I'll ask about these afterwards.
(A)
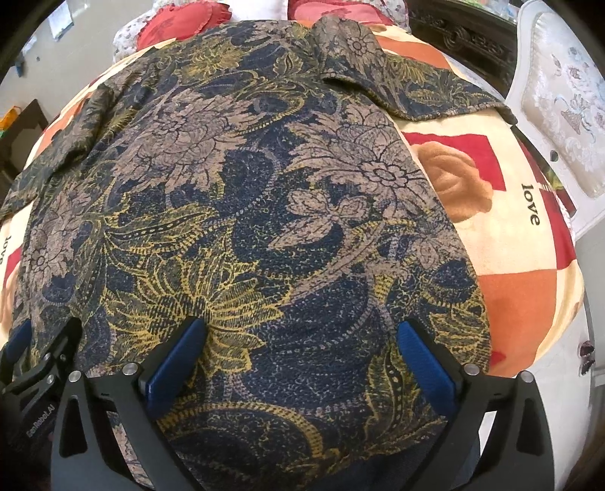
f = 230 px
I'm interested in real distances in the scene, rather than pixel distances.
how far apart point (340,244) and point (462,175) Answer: 17.9 cm.
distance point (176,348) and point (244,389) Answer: 3.1 cm.
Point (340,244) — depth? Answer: 11.5 cm.
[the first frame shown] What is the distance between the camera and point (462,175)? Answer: 18.8 cm.
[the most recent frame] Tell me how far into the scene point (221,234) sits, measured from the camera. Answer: 11.9 cm.
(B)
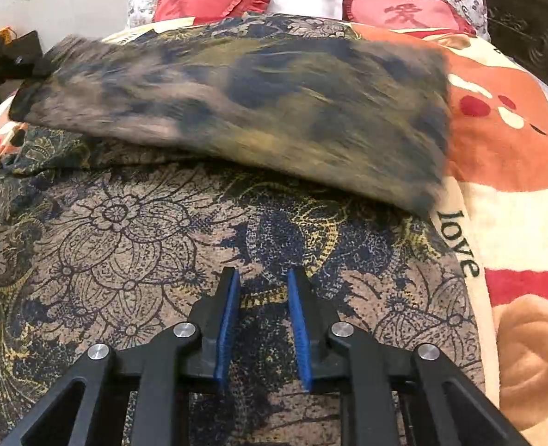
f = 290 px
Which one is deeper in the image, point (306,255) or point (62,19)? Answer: Point (62,19).
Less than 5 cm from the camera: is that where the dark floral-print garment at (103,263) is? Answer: No.
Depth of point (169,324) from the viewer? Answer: 11.0 cm.
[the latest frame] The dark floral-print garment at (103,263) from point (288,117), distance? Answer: 12.5 cm.
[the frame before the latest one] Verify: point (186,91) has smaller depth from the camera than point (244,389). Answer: No.
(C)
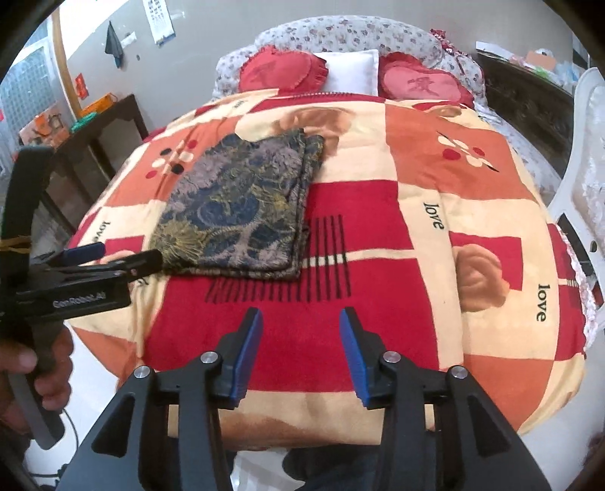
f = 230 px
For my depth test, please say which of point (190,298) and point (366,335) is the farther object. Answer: Point (190,298).
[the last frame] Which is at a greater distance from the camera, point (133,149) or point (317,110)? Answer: Point (133,149).
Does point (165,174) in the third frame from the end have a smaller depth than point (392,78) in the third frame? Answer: Yes.
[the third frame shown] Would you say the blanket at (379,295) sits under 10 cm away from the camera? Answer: No.
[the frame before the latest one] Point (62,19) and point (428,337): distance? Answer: 196.5 cm.
